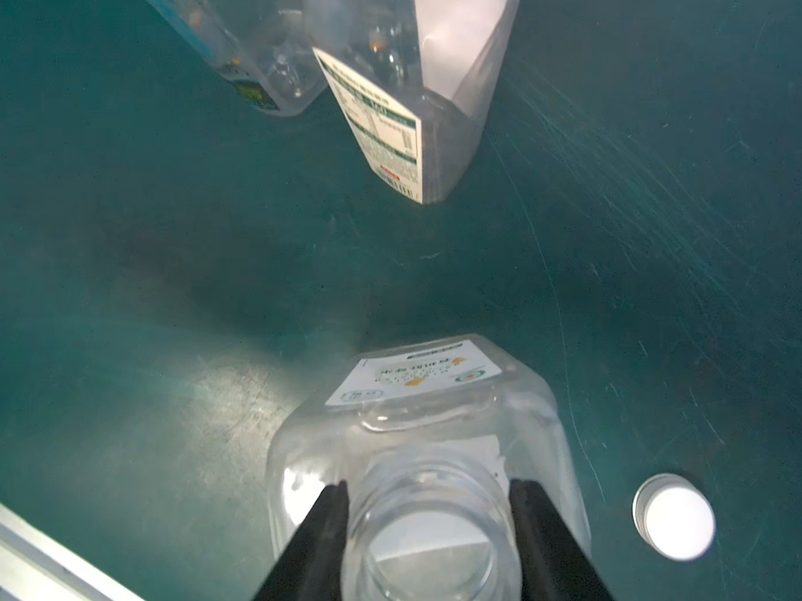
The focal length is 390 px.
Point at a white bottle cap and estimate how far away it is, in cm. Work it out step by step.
Pixel: (672, 513)
Edge pixels: (648, 543), (700, 492)
Apparent span = sqrt((700 - 648)^2 + (543 - 492)^2) = 73 px
Real span: about 4.1 cm
Depth = focal length * real span / apparent span = 390 * 4.1 / 73 = 21.9 cm
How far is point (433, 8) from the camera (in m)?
0.114
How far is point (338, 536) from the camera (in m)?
0.079
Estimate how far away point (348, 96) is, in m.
0.149
